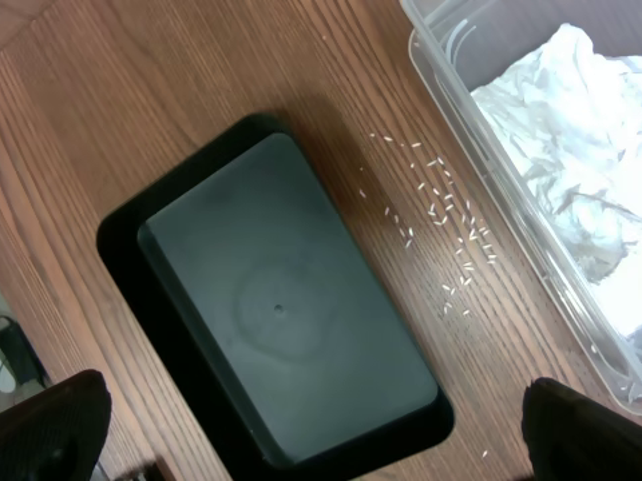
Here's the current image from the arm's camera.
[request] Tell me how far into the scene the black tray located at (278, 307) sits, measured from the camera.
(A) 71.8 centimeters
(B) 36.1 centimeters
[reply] B
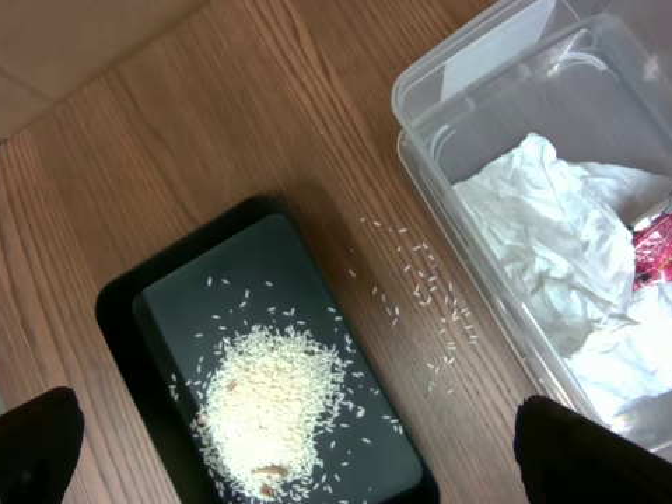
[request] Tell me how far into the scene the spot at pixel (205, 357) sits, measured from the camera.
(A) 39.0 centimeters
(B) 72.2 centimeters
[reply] A
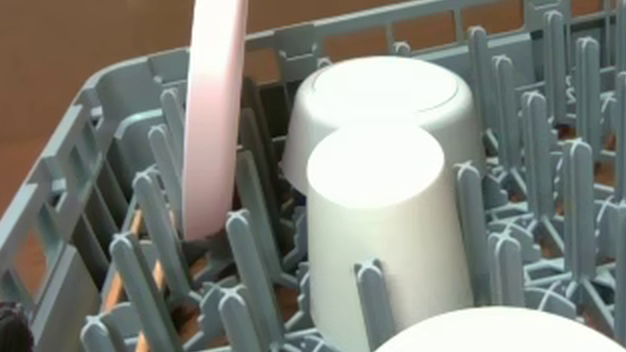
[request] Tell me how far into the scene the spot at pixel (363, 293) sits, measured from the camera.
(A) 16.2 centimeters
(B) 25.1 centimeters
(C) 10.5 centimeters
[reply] B
